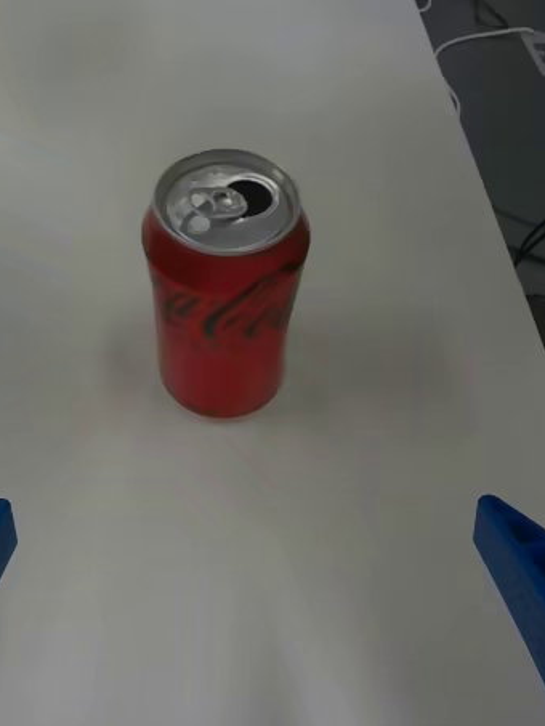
1. which is nearer, point [209, 387] or point [140, 36]
Point [209, 387] is the nearer one.
2. Which is closer to the camera if you compare point [322, 407] and point [532, 34]?
point [322, 407]
3. Give the pixel coordinates of a can.
[225, 284]
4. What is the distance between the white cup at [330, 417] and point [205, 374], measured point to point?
This photo doesn't show any white cup.
